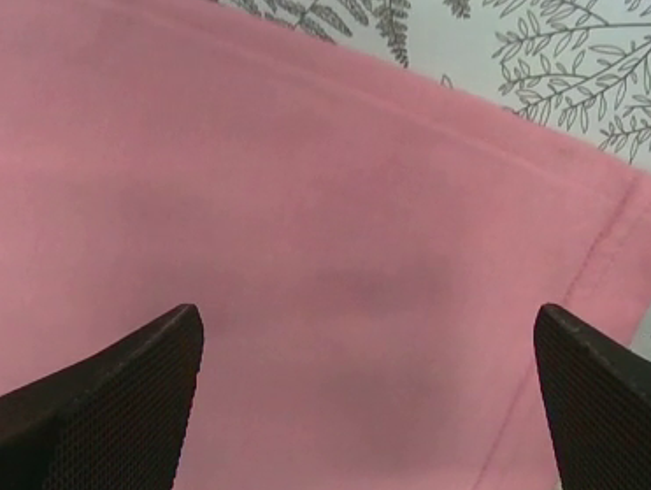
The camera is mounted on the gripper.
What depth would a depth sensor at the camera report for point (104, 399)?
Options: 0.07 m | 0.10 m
0.10 m
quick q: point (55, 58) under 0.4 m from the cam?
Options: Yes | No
Yes
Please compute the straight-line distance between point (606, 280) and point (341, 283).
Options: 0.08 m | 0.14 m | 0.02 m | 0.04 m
0.08 m
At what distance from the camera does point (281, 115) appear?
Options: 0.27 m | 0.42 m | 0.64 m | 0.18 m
0.18 m
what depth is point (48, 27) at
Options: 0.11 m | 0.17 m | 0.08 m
0.17 m
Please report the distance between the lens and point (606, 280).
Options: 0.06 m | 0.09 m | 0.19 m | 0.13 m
0.19 m
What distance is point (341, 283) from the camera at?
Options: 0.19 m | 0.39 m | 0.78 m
0.19 m
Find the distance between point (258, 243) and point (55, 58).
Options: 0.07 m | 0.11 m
0.07 m
